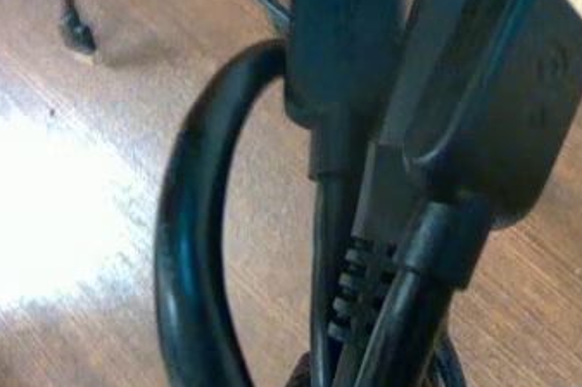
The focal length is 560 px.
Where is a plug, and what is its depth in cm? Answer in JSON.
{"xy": [510, 73], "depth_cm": 7.5}
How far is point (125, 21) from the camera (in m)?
0.32
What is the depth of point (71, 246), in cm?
29.1
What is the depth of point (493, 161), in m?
0.08
